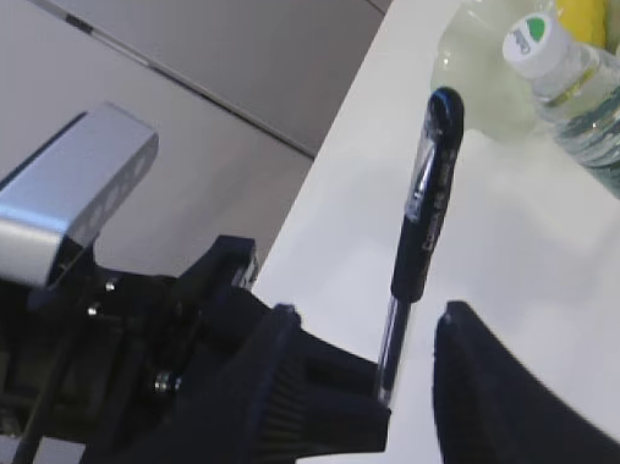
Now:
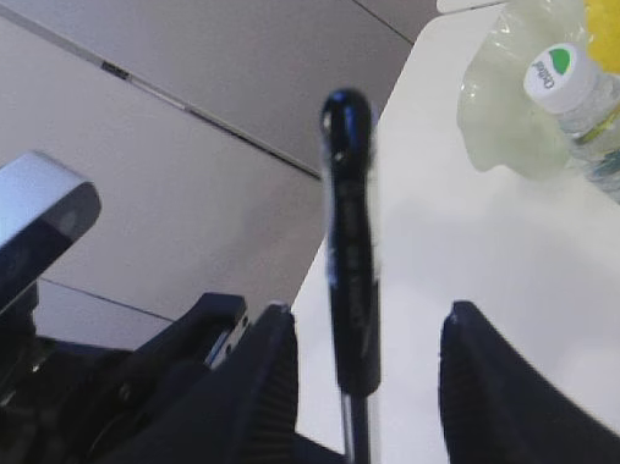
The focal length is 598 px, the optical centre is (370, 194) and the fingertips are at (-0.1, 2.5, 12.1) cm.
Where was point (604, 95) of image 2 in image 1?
[574, 63]
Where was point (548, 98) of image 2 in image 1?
[524, 63]
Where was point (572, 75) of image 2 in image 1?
[547, 42]
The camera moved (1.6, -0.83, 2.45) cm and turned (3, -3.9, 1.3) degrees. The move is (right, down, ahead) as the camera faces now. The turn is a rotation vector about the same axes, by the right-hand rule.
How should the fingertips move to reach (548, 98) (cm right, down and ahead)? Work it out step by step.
Match in image 1: (524, 63)
Lens distortion: small
Without the rotation = (524, 63) rotated by (-3, 3.9, -1.3) degrees = (564, 89)
Disparity in x = 564 - 548 = 16 px
Pixels from centre = 564 - 370 = 194 px
Depth = (focal length * move right - pixels from centre * move ahead) / disparity = (598 * 1.6 - 194 * 2.45) / 16 = (956.8 - 475.3) / 16 = 481.5 / 16 = 30.1 cm
Right of the camera = (x - centre x) * depth / focal length = (548 - 370) * 30.1 / 598 = 9.0 cm
Down from the camera = (y - centre y) * depth / focal length = (98 - 194) * 30.1 / 598 = -4.8 cm
Offset = (right, down, depth) - fingertips = (9.0, -4.8, 30.1) - (-0.1, 2.5, 12.1) = (9.1, -7.3, 18.0) cm
Between the fingers? no
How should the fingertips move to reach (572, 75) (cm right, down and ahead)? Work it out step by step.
Match in image 1: (547, 42)
Lens distortion: small
Without the rotation = (547, 42) rotated by (-3, 3.9, -1.3) degrees = (587, 67)
Disparity in x = 587 - 572 = 15 px
Pixels from centre = 587 - 370 = 217 px
Depth = (focal length * move right - pixels from centre * move ahead) / disparity = (598 * 1.6 - 217 * 2.45) / 15 = (956.8 - 531.65) / 15 = 425.15 / 15 = 28.3 cm
Right of the camera = (x - centre x) * depth / focal length = (572 - 370) * 28.3 / 598 = 9.6 cm
Down from the camera = (y - centre y) * depth / focal length = (75 - 194) * 28.3 / 598 = -5.6 cm
Offset = (right, down, depth) - fingertips = (9.6, -5.6, 28.3) - (-0.1, 2.5, 12.1) = (9.7, -8.1, 16.2) cm
Between the fingers? no
